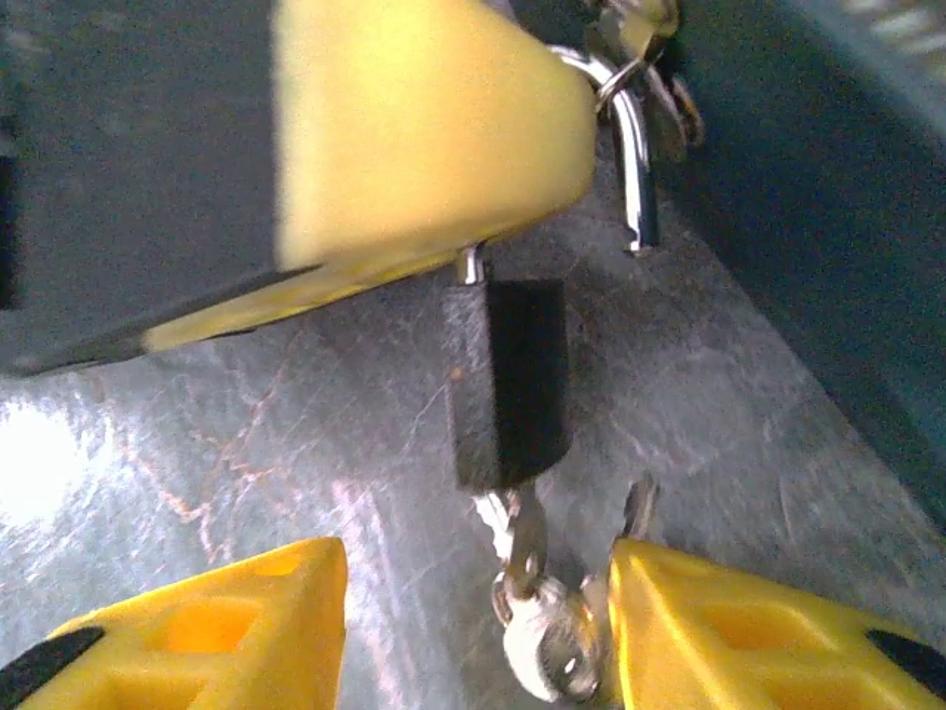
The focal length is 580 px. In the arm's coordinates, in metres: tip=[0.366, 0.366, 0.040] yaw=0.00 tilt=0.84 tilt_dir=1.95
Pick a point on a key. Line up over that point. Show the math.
Key: at (518, 540)
Where the gripper would land: (489, 566)
Error right in the picture ≈ 0.005 m
Error up in the picture ≈ 0.004 m
Picture right, in the arm's axes = (cos(yaw), sin(yaw)) = (cos(0.00), sin(0.00)) = (1.000, 0.000)
Picture up, in the arm's axes = (-sin(yaw), cos(yaw)) = (0.000, 1.000)
Move = error right × picture right + error up × picture up = 0.005 × (1.000, 0.000) + 0.004 × (0.000, 1.000) = (0.005, 0.004) m
New position = tip + move = (0.366, 0.366) + (0.005, 0.004) = (0.371, 0.370) m
Length of the move = √(0.005² + 0.004²) = 0.006 m
Lined up already (within 0.02 m)? 0.006 < 0.02, so yes
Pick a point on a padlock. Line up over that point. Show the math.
Padlock: at (510, 377)
Where the gripper would land: (489, 566)
Error right in the picture ≈ 0.012 m
Error up in the picture ≈ 0.026 m
Picture right, in the arm's axes = (cos(yaw), sin(yaw)) = (cos(0.00), sin(0.00)) = (1.000, 0.000)
Picture up, in the arm's axes = (-sin(yaw), cos(yaw)) = (0.000, 1.000)
Move = error right × picture right + error up × picture up = 0.012 × (1.000, 0.000) + 0.026 × (0.000, 1.000) = (0.012, 0.026) m
New position = tip + move = (0.366, 0.366) + (0.012, 0.026) = (0.378, 0.392) m
Length of the move = √(0.012² + 0.026²) = 0.029 m
Lined up already (within 0.02 m)? 0.029 ≥ 0.02, so no
